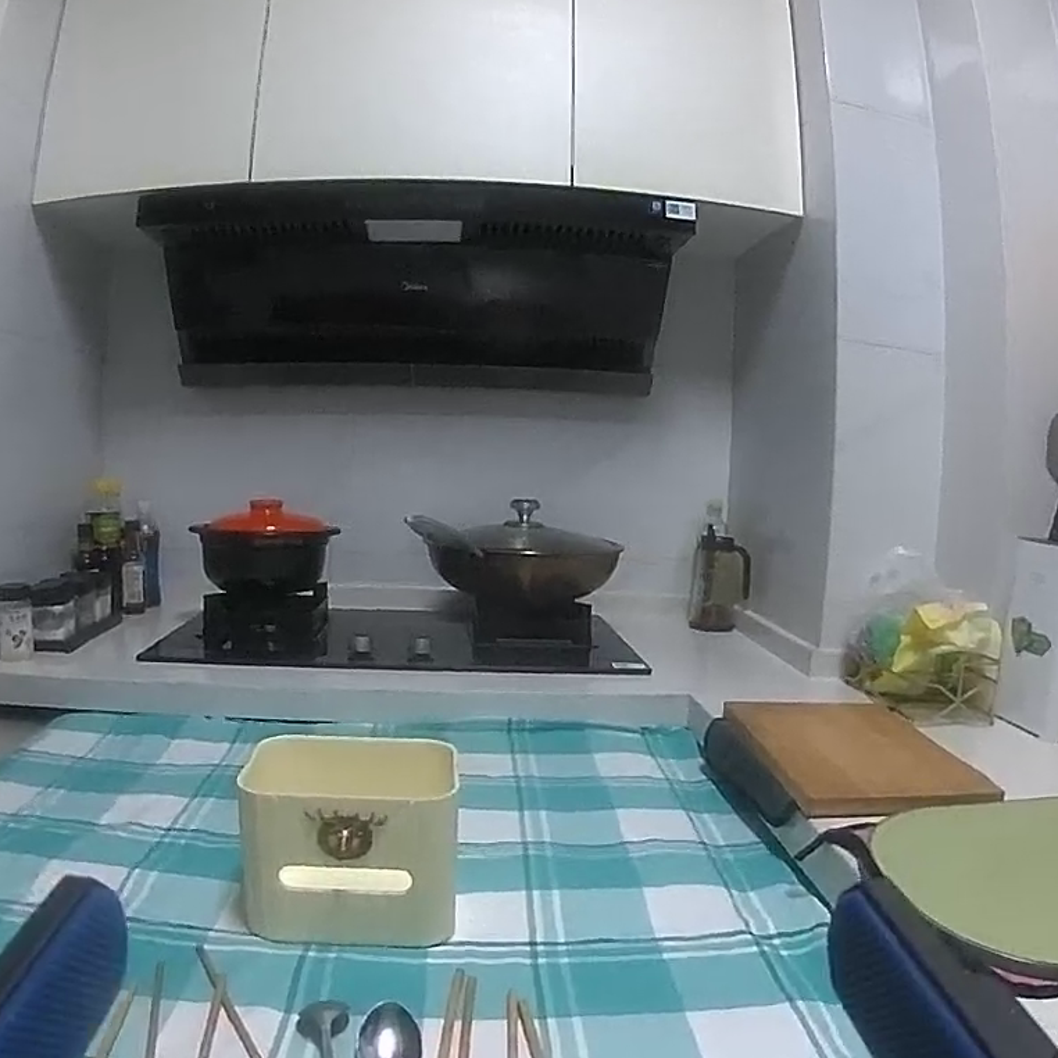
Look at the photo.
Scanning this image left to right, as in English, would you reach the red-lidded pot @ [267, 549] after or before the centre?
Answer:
Before
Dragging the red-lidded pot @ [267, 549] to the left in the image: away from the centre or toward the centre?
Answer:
Away from the centre
